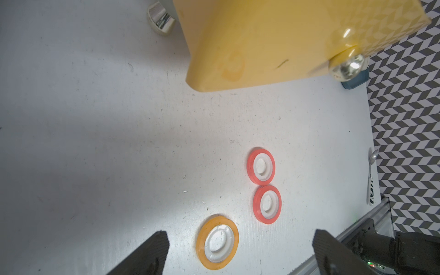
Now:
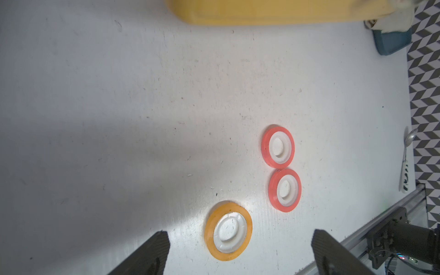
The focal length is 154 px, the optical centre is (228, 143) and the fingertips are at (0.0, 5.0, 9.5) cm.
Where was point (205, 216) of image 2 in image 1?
[197, 228]
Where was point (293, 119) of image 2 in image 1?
[274, 142]
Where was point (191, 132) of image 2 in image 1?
[187, 154]
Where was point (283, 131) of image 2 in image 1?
[265, 153]
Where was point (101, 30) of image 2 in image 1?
[116, 71]
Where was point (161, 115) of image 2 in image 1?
[162, 140]
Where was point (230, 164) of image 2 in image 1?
[219, 182]
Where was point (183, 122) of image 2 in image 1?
[180, 146]
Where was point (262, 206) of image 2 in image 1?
[247, 218]
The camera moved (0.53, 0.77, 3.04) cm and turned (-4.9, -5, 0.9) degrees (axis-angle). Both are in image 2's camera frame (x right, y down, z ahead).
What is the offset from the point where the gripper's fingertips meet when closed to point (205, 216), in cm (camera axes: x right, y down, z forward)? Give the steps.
Match in image 1: (197, 228)
Lens distortion: small
With the camera's turn undone = (197, 228) rotated by (4.9, 5, -0.9) degrees = (213, 211)
Disparity in x = 213 - 205 = 8 px, too small to triangulate
Depth: about 16.4 cm
Right of the camera: about -2.4 cm
Down from the camera: about 7.2 cm
From the fingertips = (right, down, depth) - fingertips = (-2.4, 7.2, 16.4) - (0.0, 5.0, 9.5) = (-2.4, 2.2, 6.9) cm
Would the fingertips close on that exact spot? no
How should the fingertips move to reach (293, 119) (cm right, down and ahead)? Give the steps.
Match in image 1: (274, 142)
Lens distortion: small
With the camera's turn undone = (274, 142) rotated by (4.9, 5, -0.9) degrees = (289, 128)
Disparity in y = 128 - 119 = 9 px, too small to triangulate
Depth: about 23.6 cm
Right of the camera = (x - centre x) * depth / focal length = (293 - 228) * 23.6 / 154 = 10.0 cm
Down from the camera = (y - centre y) * depth / focal length = (119 - 143) * 23.6 / 154 = -3.7 cm
From the fingertips = (right, down, depth) - fingertips = (10.0, -3.7, 23.6) - (0.0, 5.0, 9.5) = (10.0, -8.7, 14.1) cm
Would the fingertips close on that exact spot? no
